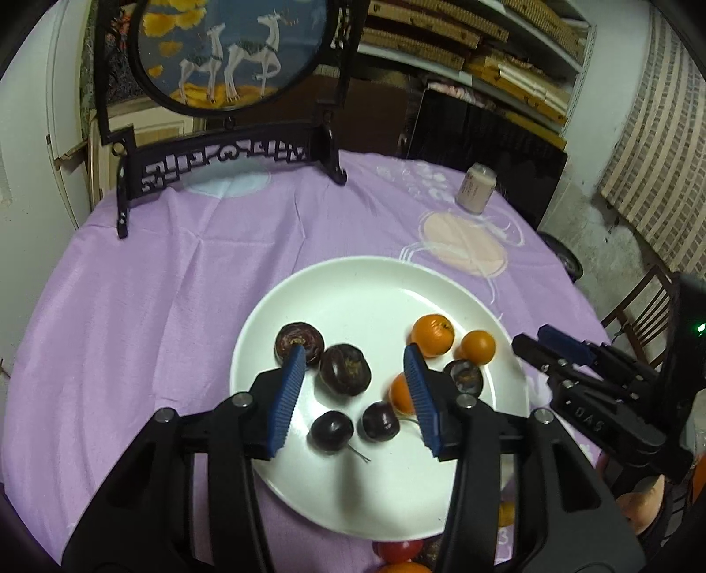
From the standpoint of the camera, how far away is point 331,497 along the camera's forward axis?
0.457ft

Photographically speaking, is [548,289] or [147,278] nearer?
[147,278]

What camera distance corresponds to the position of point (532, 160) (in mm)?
1097

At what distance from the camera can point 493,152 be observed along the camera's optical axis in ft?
3.487

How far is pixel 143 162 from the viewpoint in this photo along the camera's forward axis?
0.281 m

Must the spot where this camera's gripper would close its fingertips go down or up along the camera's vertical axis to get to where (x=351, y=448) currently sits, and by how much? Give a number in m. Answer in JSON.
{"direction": "down", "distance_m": 0.090}

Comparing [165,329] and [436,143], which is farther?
[436,143]

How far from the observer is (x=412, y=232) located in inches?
15.53

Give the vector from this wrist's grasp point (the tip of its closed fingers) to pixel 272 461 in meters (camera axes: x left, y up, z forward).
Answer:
(0.051, -0.082, 0.008)

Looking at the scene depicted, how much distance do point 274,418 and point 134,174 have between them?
1.370 ft

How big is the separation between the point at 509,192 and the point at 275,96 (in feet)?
4.319

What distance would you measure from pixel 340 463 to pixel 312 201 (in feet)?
1.155

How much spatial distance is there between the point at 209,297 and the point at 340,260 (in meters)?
0.138

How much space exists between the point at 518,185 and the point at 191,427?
1568 mm

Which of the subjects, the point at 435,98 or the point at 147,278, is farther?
the point at 435,98

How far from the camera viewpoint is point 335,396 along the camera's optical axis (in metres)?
0.200

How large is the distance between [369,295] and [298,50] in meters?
0.375

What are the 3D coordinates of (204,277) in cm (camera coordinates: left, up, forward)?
(15.7, 0.2, 25.6)

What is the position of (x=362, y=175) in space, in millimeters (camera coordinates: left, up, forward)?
(-17, 200, 496)

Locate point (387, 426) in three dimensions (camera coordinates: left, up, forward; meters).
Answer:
(-0.024, -0.103, 0.170)

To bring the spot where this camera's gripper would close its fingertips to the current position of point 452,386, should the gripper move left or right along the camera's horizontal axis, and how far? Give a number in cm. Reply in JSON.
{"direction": "right", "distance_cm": 3.4}

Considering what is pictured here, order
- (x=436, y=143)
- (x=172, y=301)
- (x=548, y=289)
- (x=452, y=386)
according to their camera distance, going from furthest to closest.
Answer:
(x=436, y=143) → (x=548, y=289) → (x=172, y=301) → (x=452, y=386)

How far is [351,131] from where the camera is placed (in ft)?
3.306

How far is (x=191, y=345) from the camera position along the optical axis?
0.662 ft

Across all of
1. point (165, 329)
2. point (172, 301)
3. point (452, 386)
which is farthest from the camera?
point (172, 301)

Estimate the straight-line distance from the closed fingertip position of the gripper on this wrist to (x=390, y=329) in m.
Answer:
0.131

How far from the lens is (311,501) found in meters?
0.125
